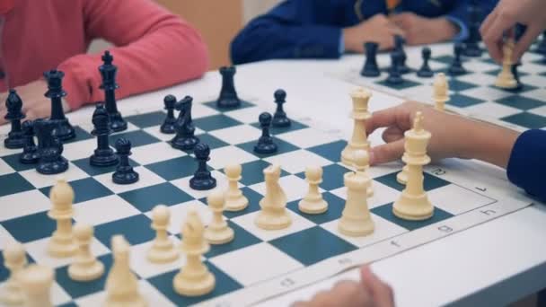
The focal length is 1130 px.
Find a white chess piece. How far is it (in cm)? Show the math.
Pixel: (415, 165)
Endpoints: (412, 220), (418, 112)
Apparent size = √((418 − 412)² + (220 − 112)²) = 108 px
Physical size ≈ 9.4 cm
Depth = focal length × physical size ÷ apparent size = 1130 × 9.4 ÷ 108 = 98.4 cm
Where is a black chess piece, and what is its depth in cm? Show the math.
Pixel: (110, 92)
Endpoints: (104, 51), (117, 131)
Apparent size = √((117 − 104)² + (131 − 51)²) = 81 px
Physical size ≈ 8.6 cm
Depth = focal length × physical size ÷ apparent size = 1130 × 8.6 ÷ 81 = 120.0 cm
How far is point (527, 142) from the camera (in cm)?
103.0
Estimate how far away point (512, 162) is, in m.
1.02
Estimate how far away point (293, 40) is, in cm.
153.1
